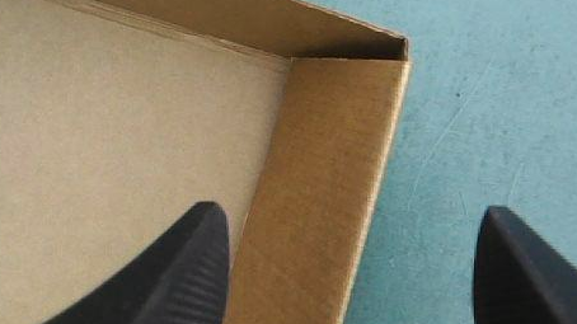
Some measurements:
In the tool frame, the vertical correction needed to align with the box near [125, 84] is 4 cm down.
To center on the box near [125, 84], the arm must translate left.
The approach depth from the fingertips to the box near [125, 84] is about 20 cm.
